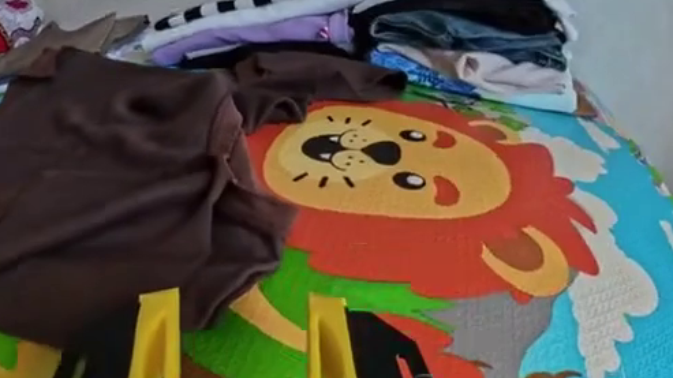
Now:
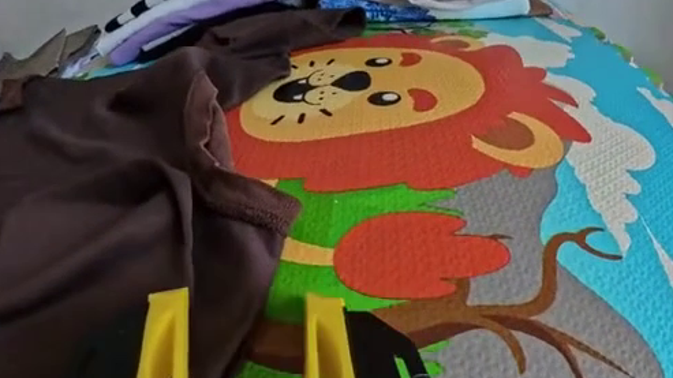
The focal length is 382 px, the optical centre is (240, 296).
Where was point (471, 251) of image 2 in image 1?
[449, 373]
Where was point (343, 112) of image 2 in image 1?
[365, 186]
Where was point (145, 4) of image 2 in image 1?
[199, 12]
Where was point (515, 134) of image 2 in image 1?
[526, 252]
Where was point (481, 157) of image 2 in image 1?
[486, 271]
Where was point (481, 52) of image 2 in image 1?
[516, 148]
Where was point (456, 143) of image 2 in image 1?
[466, 250]
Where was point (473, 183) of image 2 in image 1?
[471, 299]
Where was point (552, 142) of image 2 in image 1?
[559, 269]
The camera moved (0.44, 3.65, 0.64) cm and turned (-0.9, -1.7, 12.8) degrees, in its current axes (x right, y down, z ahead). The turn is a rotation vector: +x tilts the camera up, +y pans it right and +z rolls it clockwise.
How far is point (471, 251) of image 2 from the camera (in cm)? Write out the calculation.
Match in image 1: (449, 373)
Lens distortion: too large to triangulate
Depth by eye ≈ 18.2 cm
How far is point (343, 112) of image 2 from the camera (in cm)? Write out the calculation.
Match in image 1: (365, 186)
Lens distortion: too large to triangulate
Depth by eye ≈ 30.3 cm
